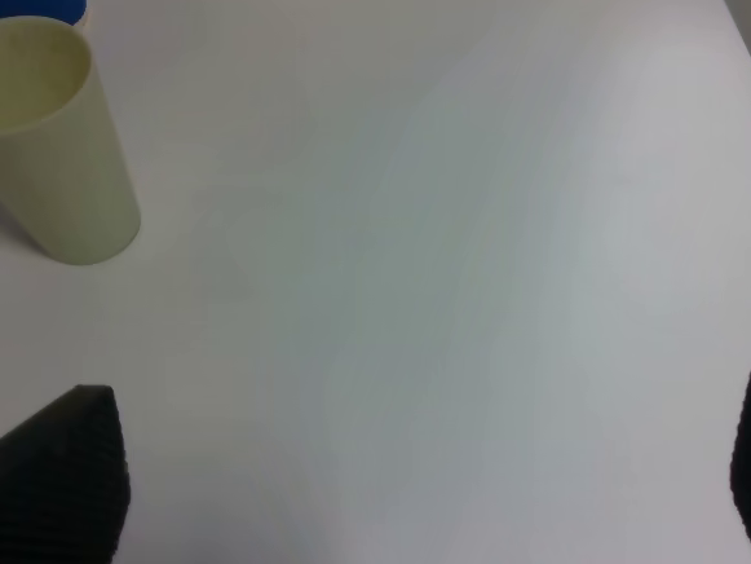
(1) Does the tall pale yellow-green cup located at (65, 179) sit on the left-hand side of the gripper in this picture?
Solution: Yes.
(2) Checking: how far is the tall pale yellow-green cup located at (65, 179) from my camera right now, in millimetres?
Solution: 341mm.
